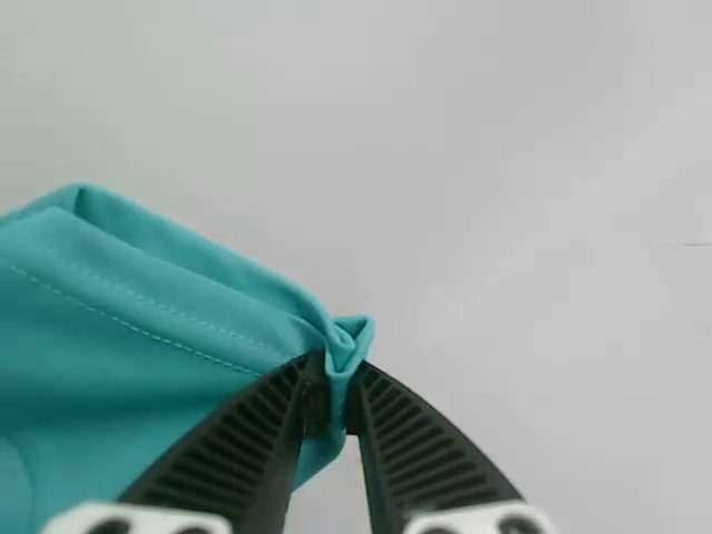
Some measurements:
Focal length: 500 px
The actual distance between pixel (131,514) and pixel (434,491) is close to 4.6 cm.
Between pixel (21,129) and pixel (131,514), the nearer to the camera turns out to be pixel (131,514).
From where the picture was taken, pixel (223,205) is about 33.5 cm away.
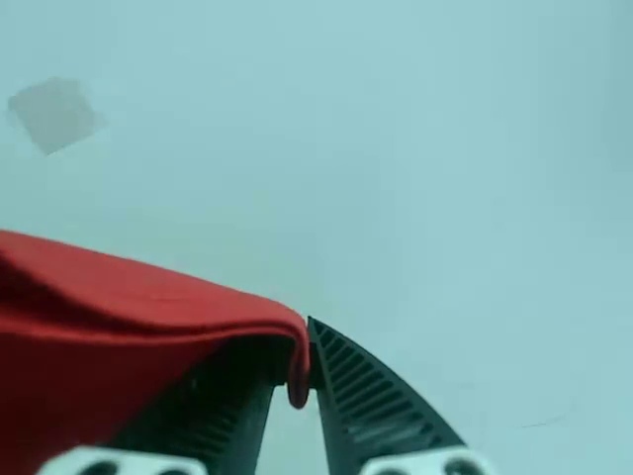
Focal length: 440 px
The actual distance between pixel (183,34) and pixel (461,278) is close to 40.2 cm.
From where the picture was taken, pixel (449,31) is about 48.4 cm away.
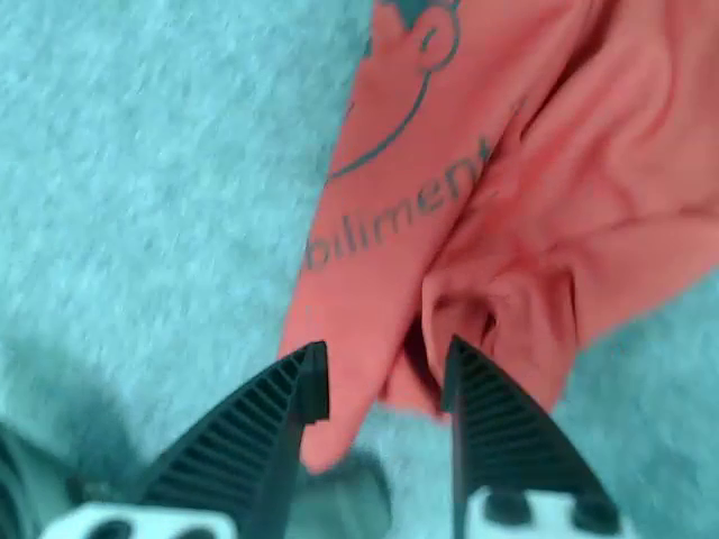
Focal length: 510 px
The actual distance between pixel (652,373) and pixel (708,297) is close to 3.7 cm.
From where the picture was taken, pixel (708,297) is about 20.0 cm away.
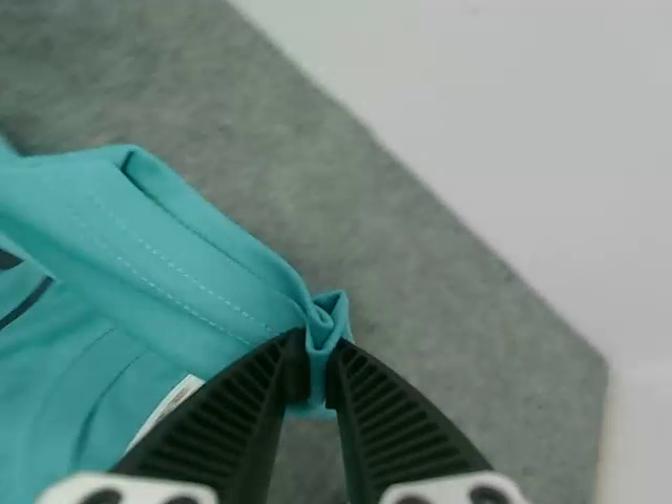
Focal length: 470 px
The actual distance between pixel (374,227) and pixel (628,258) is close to 22.9 cm.
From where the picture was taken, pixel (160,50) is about 30.0 cm away.
